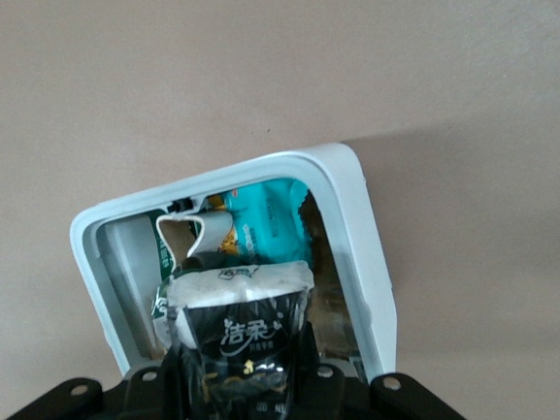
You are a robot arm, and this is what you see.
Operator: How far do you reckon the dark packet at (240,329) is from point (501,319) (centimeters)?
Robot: 21 centimeters.
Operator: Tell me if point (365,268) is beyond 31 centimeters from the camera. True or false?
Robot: False.
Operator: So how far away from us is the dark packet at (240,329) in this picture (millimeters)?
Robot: 120 millimeters.
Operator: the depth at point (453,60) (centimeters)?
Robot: 23 centimeters.
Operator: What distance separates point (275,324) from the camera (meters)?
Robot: 0.12 meters.
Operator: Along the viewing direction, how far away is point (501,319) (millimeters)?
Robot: 255 millimeters.
